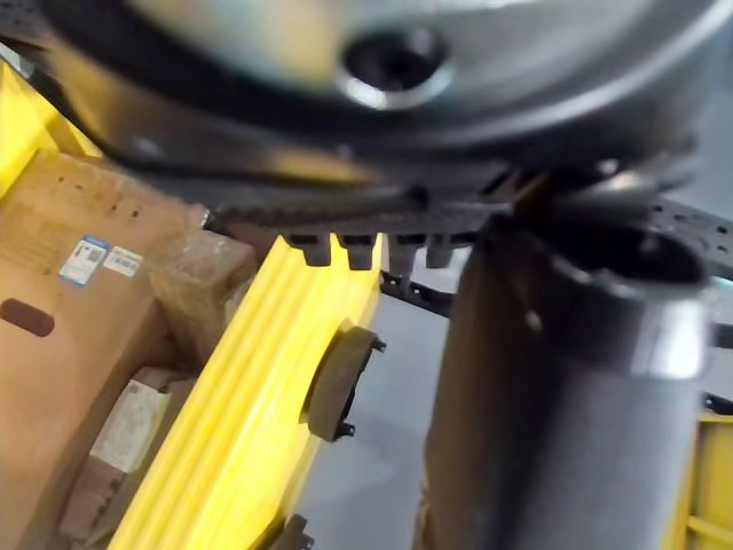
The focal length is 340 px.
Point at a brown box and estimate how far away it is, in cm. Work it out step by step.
Location: (199, 272)
Edges: (149, 266), (226, 307)
Apparent span = sqrt((226 - 149)^2 + (307 - 266)^2) = 87 px
Real span: about 9.8 cm
Distance from the camera = focal length * real span / apparent span = 340 * 9.8 / 87 = 38.3 cm
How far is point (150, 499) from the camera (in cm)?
20.4
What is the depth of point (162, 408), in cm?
42.0
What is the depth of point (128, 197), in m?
0.470
